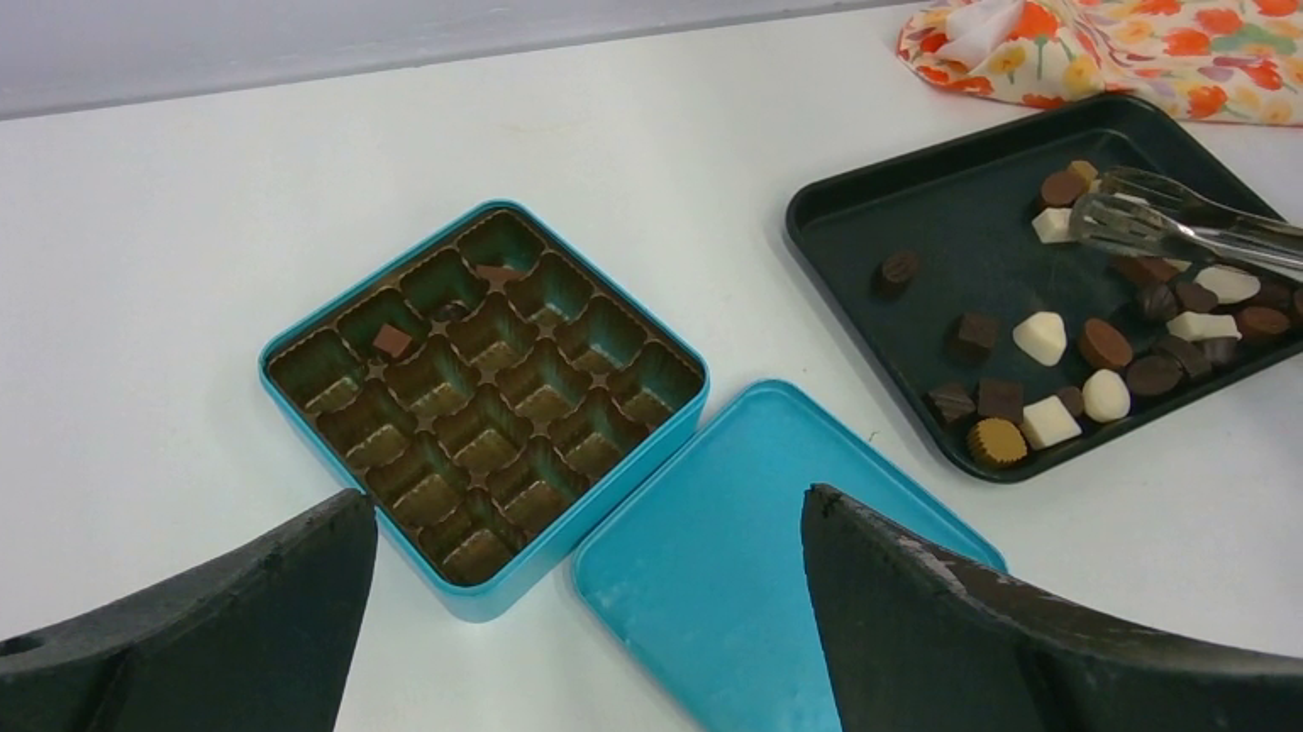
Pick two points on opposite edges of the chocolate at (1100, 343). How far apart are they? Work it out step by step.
Physical span ≈ 3.5 cm
Opposite edges: (1083, 326), (1124, 367)
Span in the image = √((1124 − 1083)² + (367 − 326)²) = 58 px
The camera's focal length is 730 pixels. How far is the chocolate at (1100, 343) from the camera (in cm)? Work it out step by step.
Depth = focal length × physical span ÷ span in the image = 730 × 3.5 ÷ 58 = 44.1 cm
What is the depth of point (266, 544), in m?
0.110
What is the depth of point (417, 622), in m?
0.381
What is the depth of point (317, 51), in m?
0.582
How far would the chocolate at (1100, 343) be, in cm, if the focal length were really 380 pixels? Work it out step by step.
Depth = focal length × physical span ÷ span in the image = 380 × 3.5 ÷ 58 = 22.9 cm
